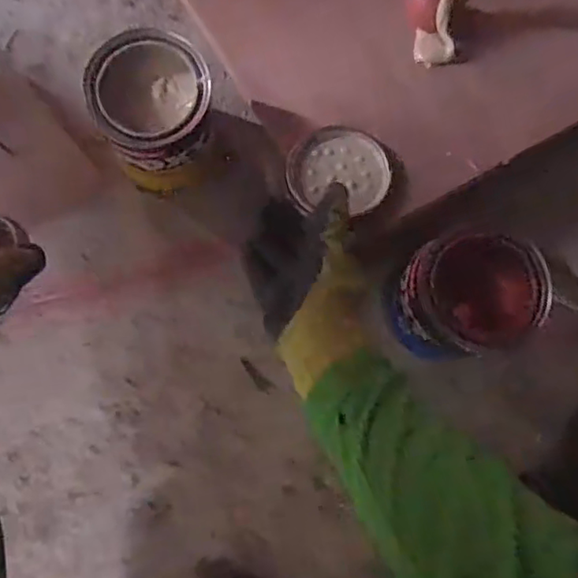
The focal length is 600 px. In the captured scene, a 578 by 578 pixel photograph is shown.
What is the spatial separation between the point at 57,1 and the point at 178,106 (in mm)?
240

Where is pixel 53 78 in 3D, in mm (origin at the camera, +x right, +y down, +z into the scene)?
(-247, -221, 600)

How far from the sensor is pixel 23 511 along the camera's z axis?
54.3 centimetres

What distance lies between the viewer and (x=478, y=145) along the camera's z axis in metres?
0.621

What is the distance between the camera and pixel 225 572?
0.534 m

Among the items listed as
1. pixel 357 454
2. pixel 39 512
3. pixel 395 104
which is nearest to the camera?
pixel 357 454

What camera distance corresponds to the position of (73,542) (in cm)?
55.2

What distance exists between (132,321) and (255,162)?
201mm

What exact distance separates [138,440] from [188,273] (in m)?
0.169

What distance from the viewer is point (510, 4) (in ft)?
1.823

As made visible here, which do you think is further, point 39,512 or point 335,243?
point 39,512

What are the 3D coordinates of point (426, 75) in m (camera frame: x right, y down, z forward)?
(0.139, -0.218, 0.607)

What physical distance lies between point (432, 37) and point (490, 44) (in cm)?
5.6

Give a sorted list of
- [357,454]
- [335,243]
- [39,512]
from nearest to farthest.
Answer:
[357,454]
[335,243]
[39,512]

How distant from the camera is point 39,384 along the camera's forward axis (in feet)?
1.855

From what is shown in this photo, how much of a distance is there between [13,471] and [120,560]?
12.9 cm

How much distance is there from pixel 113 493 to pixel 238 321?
0.198m

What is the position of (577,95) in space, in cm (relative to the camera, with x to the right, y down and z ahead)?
(27.7, -18.7, 58.5)

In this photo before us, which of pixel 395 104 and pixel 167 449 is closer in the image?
pixel 167 449

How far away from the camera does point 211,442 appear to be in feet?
1.842

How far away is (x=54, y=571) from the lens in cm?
54.4

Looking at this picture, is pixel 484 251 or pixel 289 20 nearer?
pixel 484 251

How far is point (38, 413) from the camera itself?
0.563 metres
